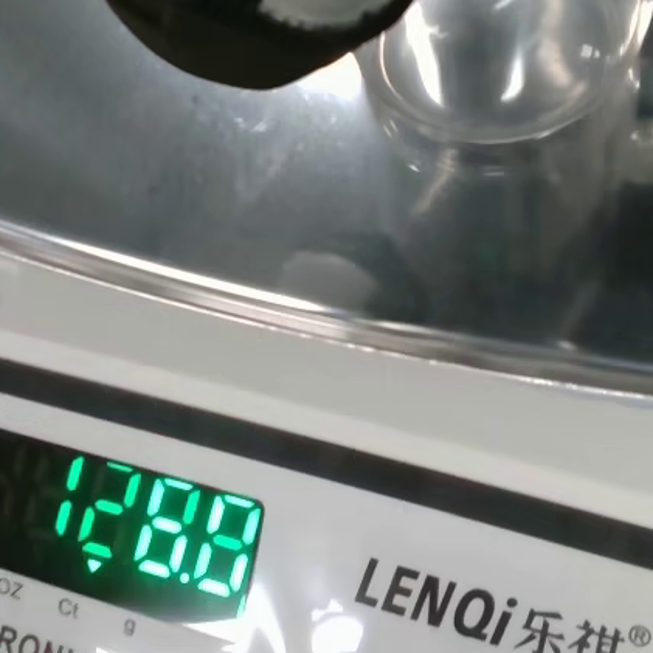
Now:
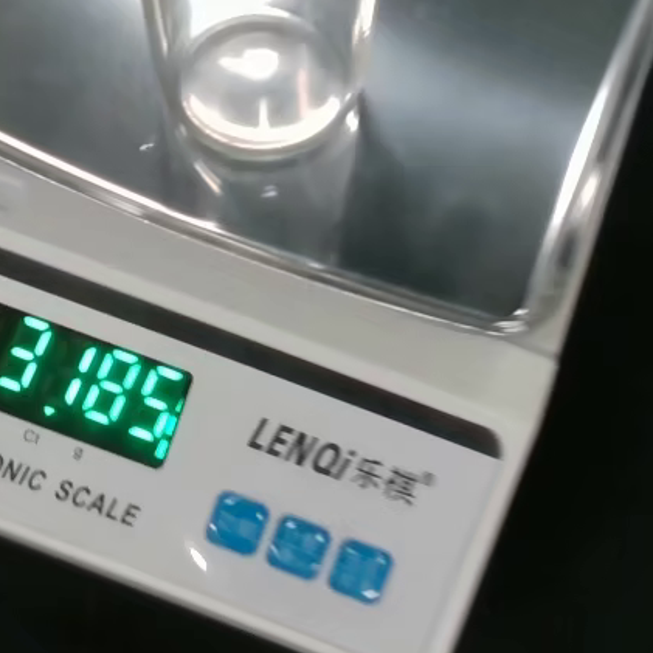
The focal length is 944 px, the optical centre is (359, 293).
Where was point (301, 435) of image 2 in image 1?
[431, 580]
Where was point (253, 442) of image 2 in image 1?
[362, 596]
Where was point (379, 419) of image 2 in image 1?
[549, 549]
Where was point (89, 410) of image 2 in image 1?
[142, 560]
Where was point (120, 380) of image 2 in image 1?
[177, 515]
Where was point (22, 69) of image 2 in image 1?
out of view
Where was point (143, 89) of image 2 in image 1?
[153, 111]
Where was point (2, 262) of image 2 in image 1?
[3, 376]
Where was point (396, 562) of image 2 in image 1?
out of view
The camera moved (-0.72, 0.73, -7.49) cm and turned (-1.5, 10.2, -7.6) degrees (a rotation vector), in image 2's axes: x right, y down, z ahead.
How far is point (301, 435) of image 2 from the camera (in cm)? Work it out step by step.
Match in image 1: (431, 580)
Lens distortion: small
Without the rotation = (431, 580) rotated by (1.5, -10.2, 7.6) degrees = (226, 551)
Parallax in y = 551 - 435 = 116 px
Pixels from centre = 551 - 293 = 258 px
Depth = (focal length * move down - pixels from centre * move ahead) / parallax = (944 * 0.73 - 258 * (-7.49)) / 116 = (689.12 - (-1932.42)) / 116 = 2621.54 / 116 = 22.6 cm
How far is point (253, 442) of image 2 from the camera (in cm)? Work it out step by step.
Match in image 1: (362, 596)
Lens distortion: small
Without the rotation = (362, 596) rotated by (1.5, -10.2, 7.6) degrees = (154, 561)
Parallax in y = 561 - 442 = 119 px
Pixels from centre = 561 - 293 = 268 px
Depth = (focal length * move down - pixels from centre * move ahead) / parallax = (944 * 0.73 - 268 * (-7.49)) / 119 = (689.12 - (-2007.32)) / 119 = 2696.44 / 119 = 22.7 cm
